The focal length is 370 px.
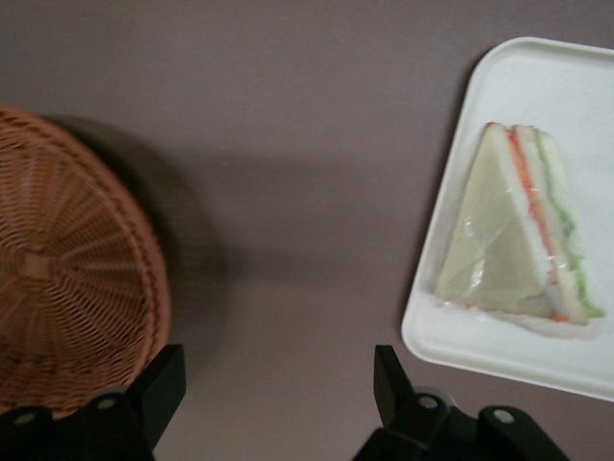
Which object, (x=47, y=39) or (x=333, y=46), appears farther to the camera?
(x=47, y=39)

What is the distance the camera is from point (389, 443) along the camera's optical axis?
0.085 metres

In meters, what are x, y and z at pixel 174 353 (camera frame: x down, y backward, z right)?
(0.045, -0.140, -0.051)

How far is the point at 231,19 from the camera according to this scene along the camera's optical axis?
0.286 meters

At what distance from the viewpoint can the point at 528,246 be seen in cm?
24.6

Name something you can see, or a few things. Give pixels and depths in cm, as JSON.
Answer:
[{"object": "tray", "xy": [566, 86], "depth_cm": 27.4}, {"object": "basket", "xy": [77, 279], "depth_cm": 34.8}, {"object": "sandwich", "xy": [518, 230], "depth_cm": 25.5}]

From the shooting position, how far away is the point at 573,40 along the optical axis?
26.6 centimetres

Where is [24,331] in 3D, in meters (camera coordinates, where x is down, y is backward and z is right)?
(0.098, -0.378, -0.291)

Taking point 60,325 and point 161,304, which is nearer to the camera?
point 161,304

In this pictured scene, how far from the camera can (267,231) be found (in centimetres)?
33.1

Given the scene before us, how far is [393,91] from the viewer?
0.288 metres

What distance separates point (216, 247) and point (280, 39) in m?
0.182

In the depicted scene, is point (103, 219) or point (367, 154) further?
point (103, 219)

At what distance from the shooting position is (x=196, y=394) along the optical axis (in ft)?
1.282

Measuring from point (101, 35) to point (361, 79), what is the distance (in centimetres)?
21.3

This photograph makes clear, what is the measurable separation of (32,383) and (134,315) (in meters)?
0.137

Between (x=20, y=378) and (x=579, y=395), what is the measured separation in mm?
542

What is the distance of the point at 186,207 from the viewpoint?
0.333m
